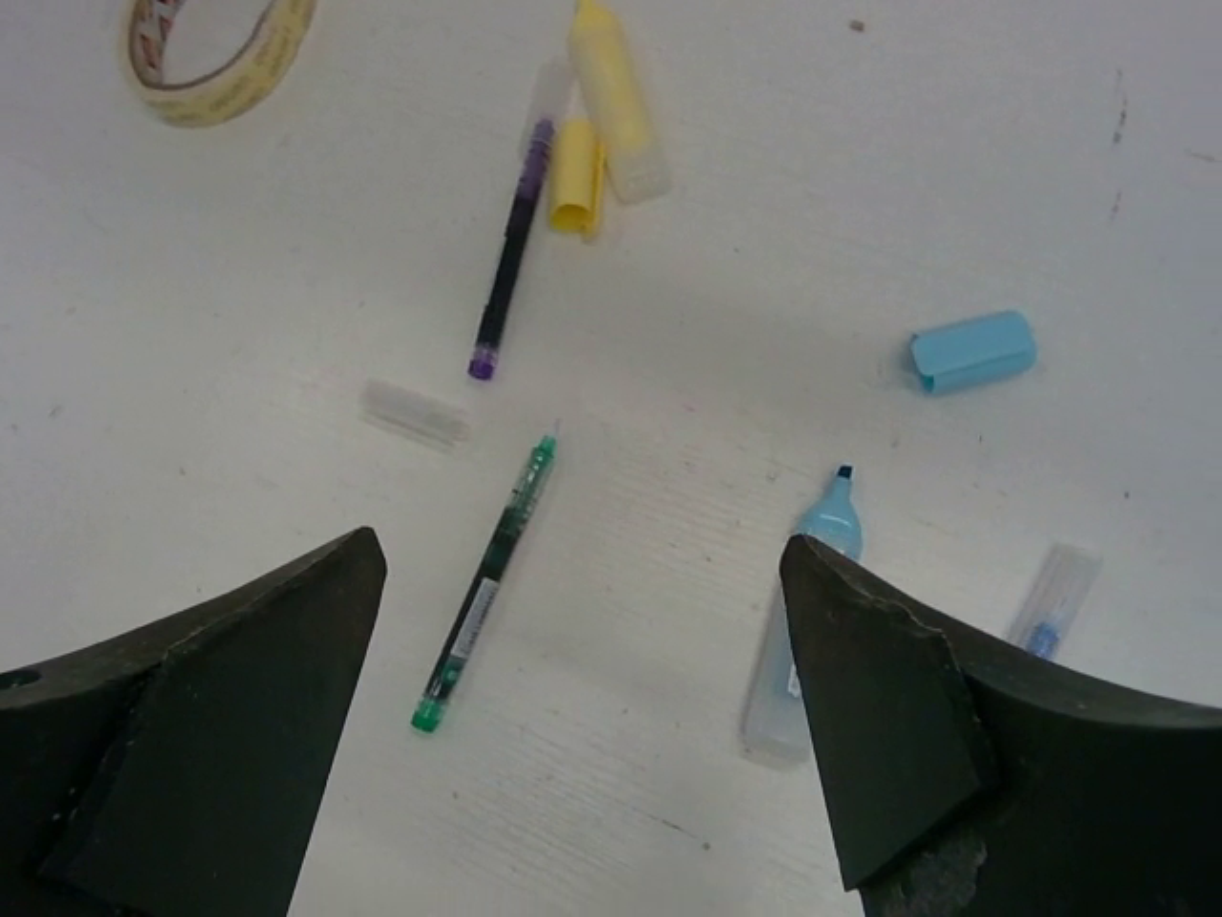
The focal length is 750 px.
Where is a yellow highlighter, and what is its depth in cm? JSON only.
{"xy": [600, 58], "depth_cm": 30.7}
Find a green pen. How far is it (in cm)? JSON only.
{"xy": [527, 488], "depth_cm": 28.1}
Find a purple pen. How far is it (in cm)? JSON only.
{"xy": [548, 104], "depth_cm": 31.9}
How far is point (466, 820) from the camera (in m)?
0.265
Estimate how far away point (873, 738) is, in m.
0.100
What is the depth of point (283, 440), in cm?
30.1
